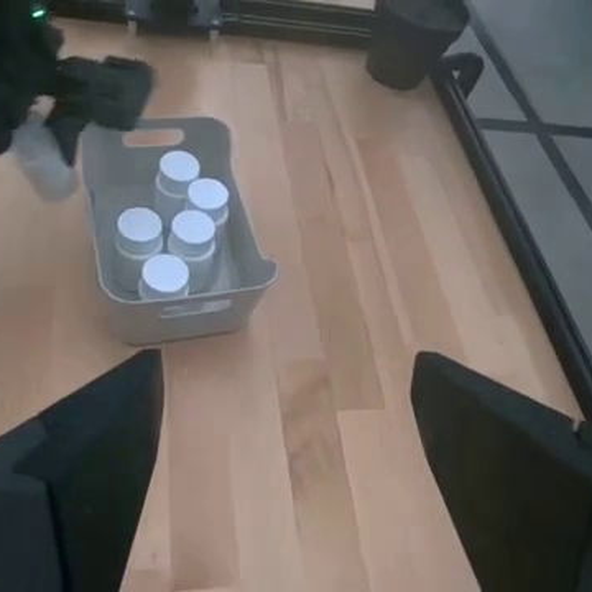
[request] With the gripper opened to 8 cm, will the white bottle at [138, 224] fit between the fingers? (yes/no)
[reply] yes
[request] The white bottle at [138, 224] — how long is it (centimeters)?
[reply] Approximately 6.2 cm.
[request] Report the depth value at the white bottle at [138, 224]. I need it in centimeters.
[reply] Roughly 43.6 cm.
